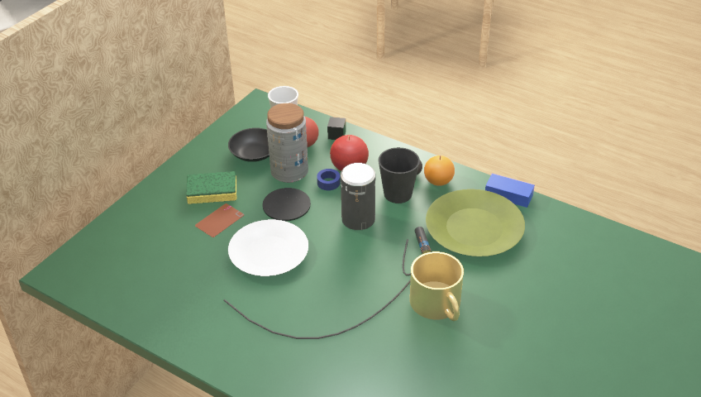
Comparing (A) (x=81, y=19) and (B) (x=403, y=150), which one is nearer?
(A) (x=81, y=19)

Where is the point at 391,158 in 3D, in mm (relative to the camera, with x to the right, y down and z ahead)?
(83, -81, 1838)

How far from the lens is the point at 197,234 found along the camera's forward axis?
5.824 ft

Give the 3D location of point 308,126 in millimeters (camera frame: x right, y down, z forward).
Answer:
(-89, -152, 1936)

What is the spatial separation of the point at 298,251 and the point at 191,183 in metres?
0.292

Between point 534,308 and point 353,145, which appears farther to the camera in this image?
point 353,145

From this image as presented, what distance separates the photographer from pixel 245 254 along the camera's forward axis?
172.6 centimetres

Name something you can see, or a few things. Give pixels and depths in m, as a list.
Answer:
- block (511, 189): 1.822 m
- cup (398, 182): 1.788 m

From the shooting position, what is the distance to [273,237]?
5.774ft

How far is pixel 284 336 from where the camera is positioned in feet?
5.181

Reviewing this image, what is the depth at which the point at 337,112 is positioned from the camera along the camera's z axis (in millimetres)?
3165

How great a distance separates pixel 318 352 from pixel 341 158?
1.528 ft

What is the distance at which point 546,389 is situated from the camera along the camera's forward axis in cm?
148.9

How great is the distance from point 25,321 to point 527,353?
1.017m

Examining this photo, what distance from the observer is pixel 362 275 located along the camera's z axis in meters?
1.687

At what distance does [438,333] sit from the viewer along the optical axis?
158.1cm

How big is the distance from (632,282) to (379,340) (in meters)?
0.484

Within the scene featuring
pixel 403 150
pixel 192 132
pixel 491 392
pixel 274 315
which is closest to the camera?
pixel 491 392
